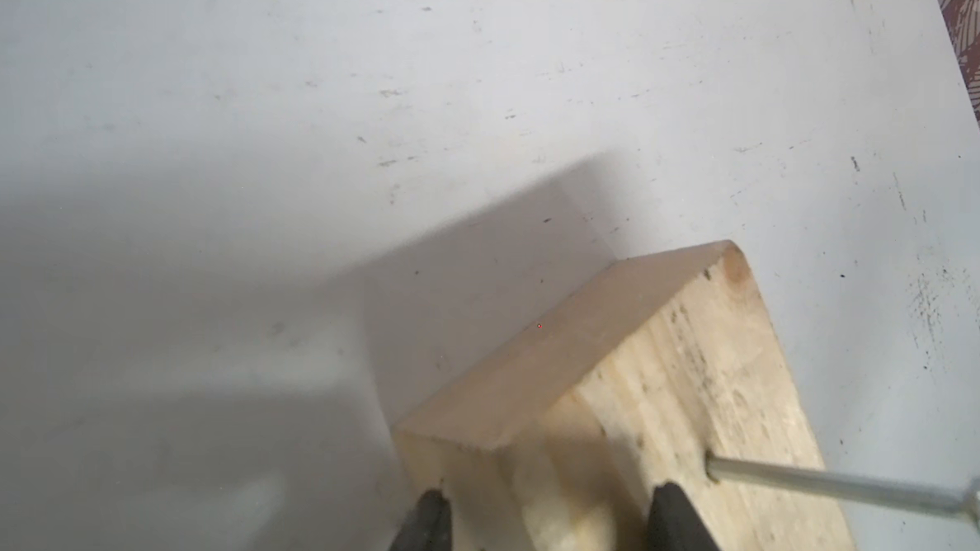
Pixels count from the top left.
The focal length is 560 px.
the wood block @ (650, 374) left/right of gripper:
Right
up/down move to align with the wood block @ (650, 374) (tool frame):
Up 1.4 cm
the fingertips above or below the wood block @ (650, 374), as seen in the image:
Below
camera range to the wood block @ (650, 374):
10.3 cm
